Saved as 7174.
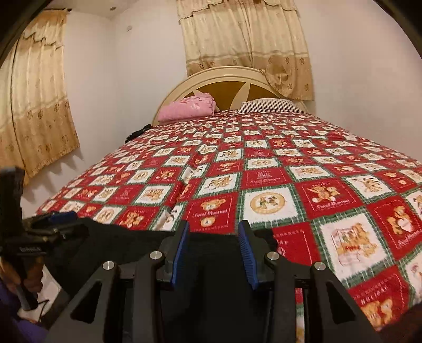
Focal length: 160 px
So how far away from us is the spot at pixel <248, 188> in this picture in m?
roughly 0.28 m
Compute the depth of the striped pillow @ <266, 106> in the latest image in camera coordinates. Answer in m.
roughly 1.38 m
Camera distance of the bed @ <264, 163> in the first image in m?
roughly 0.39 m
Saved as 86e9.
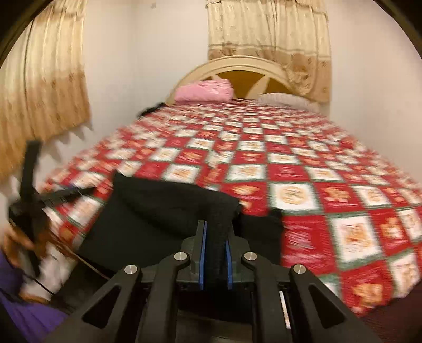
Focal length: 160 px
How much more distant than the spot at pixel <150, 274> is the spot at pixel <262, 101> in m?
roughly 1.36 m
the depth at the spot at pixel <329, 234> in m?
roughly 0.18 m
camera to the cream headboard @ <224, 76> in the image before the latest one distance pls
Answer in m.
roughly 1.55 m
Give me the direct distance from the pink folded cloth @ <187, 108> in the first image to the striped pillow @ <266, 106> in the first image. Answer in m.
roughly 0.76 m
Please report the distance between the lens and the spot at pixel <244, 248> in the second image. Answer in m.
roughly 0.09 m
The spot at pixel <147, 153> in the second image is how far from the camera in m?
roughly 0.53 m
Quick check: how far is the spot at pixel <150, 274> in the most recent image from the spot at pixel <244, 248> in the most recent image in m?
roughly 0.05 m
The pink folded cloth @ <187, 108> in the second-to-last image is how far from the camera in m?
roughly 1.44 m
